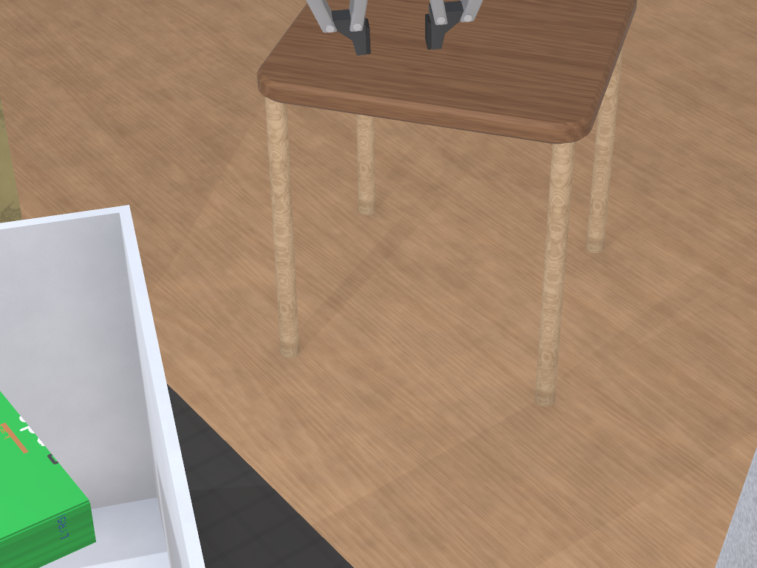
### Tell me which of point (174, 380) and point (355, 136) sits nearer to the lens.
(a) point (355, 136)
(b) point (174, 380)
(b)

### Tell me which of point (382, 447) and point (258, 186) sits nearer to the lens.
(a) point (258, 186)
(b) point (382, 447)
(b)

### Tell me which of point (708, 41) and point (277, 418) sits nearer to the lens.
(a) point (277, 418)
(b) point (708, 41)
(a)

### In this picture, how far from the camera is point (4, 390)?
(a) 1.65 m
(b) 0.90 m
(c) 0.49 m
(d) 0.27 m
(b)

